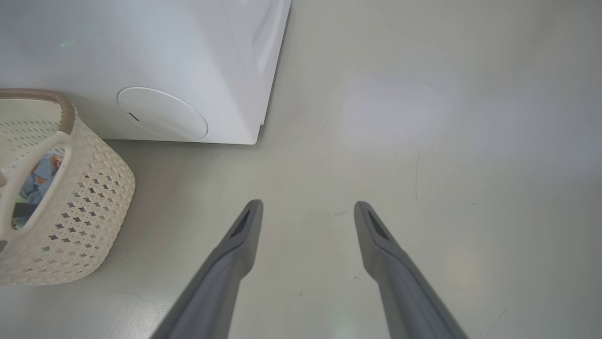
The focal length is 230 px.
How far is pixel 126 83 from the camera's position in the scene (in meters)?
0.243

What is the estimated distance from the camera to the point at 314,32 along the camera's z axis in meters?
0.486

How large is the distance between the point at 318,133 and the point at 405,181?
0.144 metres

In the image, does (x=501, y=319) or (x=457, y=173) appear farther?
(x=457, y=173)

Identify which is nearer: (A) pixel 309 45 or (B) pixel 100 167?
(B) pixel 100 167

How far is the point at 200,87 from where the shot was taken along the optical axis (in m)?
0.237

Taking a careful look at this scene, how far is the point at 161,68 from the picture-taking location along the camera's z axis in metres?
0.219

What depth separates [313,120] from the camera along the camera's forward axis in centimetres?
37.9

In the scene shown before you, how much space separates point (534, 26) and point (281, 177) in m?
0.604

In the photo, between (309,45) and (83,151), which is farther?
(309,45)

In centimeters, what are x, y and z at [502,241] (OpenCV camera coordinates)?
(24.6, 9.0, 27.3)

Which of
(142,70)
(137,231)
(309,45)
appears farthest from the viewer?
(309,45)

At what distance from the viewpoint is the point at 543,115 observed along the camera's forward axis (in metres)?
0.349

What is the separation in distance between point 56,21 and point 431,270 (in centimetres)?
44.1

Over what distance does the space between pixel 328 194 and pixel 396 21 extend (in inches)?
16.49

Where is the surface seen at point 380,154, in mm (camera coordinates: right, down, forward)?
(118, -20, 340)

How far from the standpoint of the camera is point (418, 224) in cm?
29.1

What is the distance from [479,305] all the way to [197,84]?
0.382m

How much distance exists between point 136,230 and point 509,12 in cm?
81.7

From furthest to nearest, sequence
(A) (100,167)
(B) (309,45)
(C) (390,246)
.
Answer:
(B) (309,45) → (A) (100,167) → (C) (390,246)

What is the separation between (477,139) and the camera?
33.9 centimetres

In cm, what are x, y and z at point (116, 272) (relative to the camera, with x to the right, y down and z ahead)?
(-23.8, 13.6, 29.4)

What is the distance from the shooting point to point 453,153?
0.332 m
